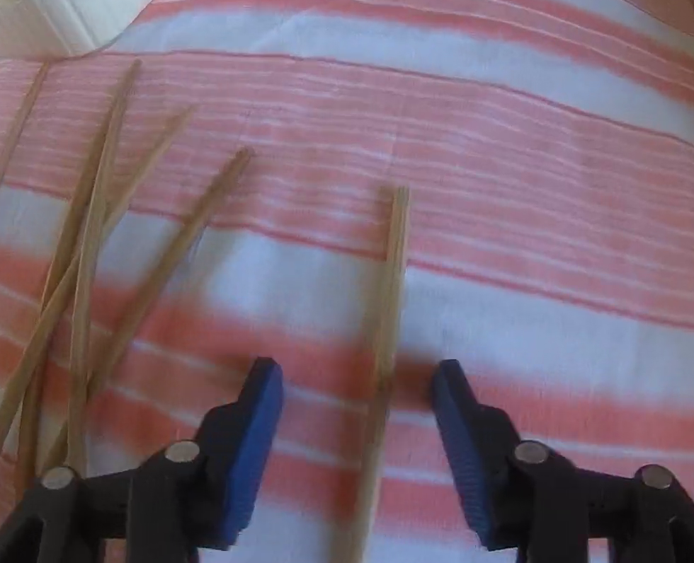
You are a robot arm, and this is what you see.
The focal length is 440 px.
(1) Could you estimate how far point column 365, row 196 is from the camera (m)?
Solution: about 0.140 m
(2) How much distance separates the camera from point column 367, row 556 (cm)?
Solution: about 10.7 cm
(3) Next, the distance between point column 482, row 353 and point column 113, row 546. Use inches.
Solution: about 5.3 in
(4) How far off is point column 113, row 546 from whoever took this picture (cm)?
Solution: about 10.9 cm
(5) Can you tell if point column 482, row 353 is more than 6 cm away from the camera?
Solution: yes
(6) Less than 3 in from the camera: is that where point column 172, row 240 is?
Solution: no
